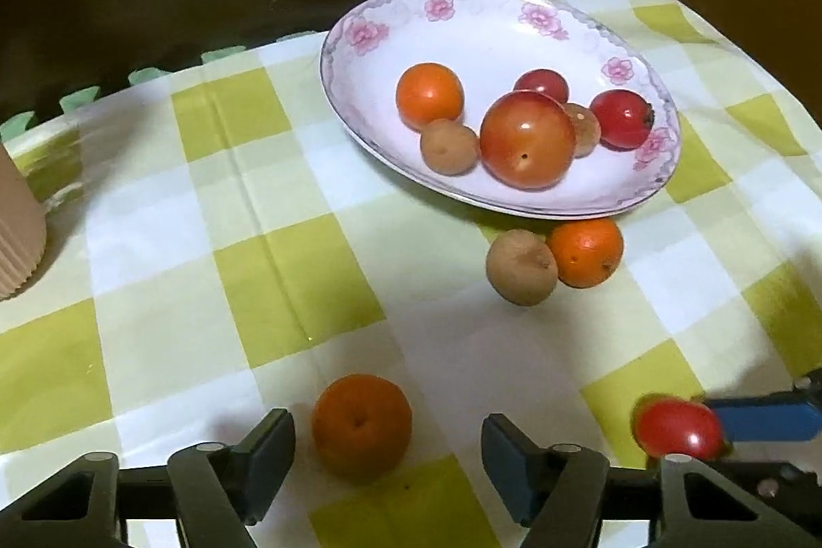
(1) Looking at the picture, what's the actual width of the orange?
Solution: For the orange, the width is 3.3 cm.
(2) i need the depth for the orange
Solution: The orange has a depth from the camera of 15.7 cm.
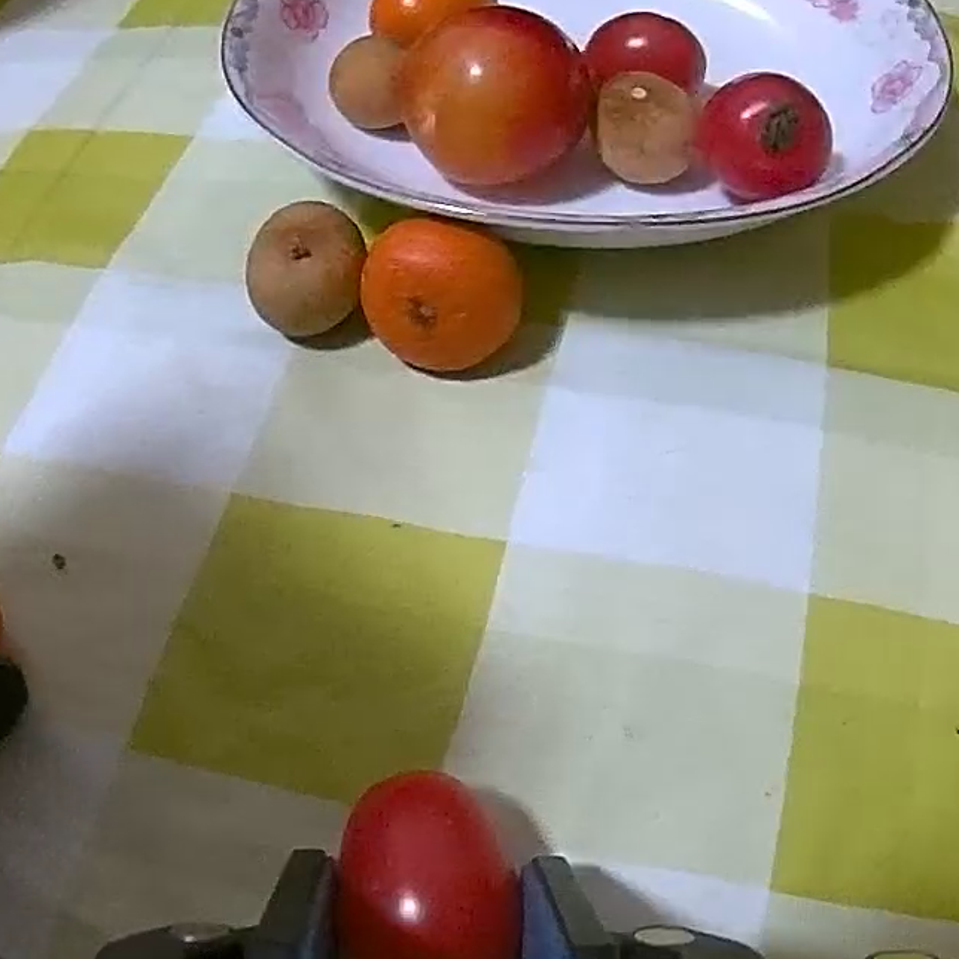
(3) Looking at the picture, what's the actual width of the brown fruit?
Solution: For the brown fruit, the width is 2.5 cm.
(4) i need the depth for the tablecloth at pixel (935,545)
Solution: The tablecloth has a depth from the camera of 19.9 cm.
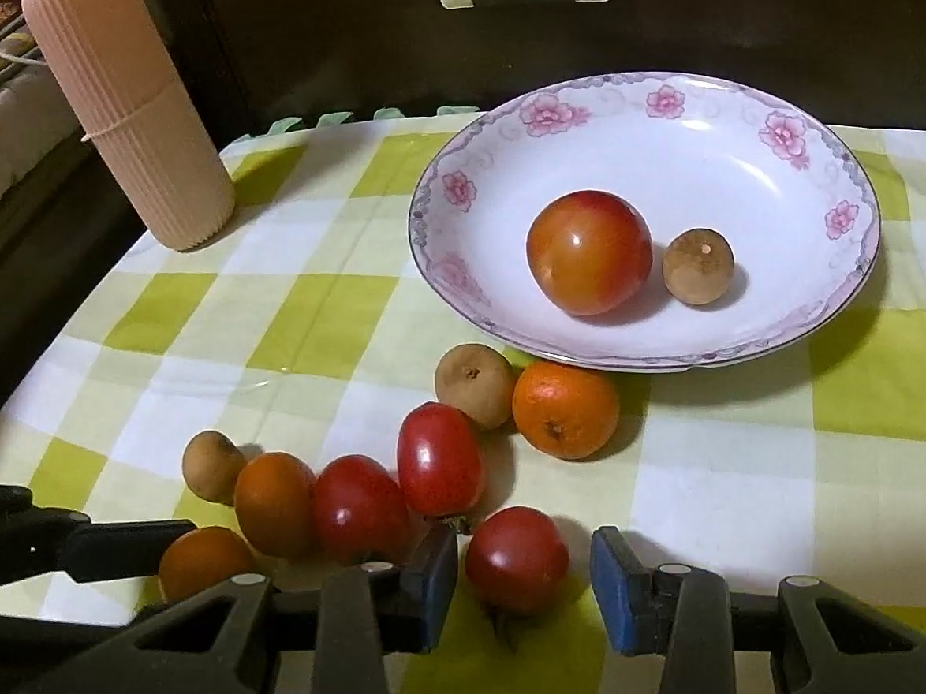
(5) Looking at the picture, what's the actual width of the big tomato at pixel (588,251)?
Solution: For the big tomato at pixel (588,251), the width is 4.3 cm.
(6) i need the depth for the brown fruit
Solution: The brown fruit has a depth from the camera of 19.1 cm.
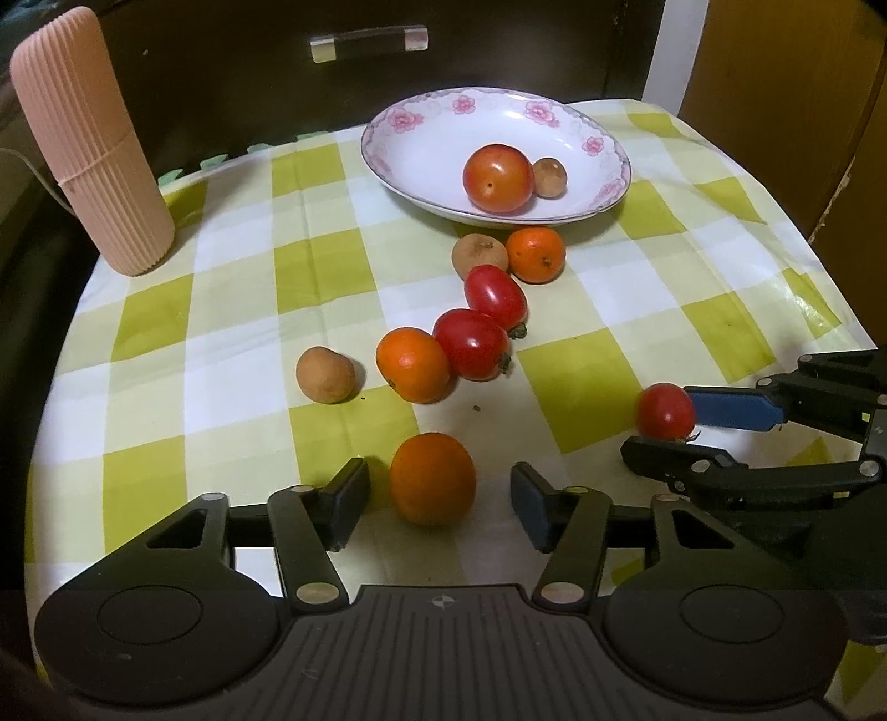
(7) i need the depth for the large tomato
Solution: The large tomato has a depth from the camera of 22.1 cm.
